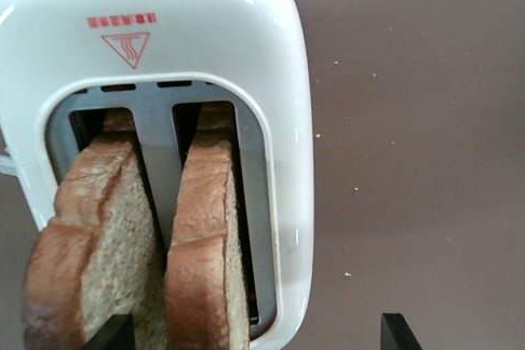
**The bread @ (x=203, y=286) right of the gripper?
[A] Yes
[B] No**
[B]

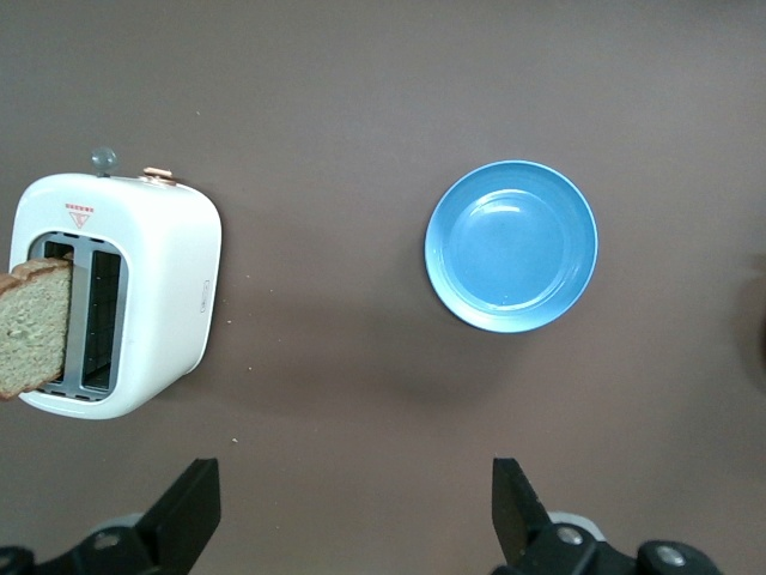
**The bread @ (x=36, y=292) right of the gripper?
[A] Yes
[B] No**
[B]

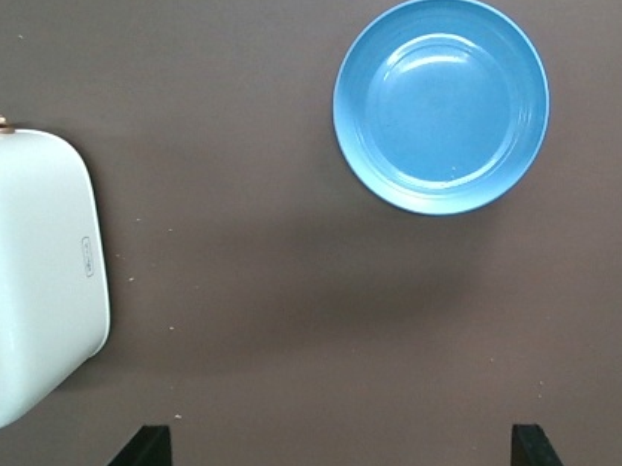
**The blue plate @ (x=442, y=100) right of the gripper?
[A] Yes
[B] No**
[A]

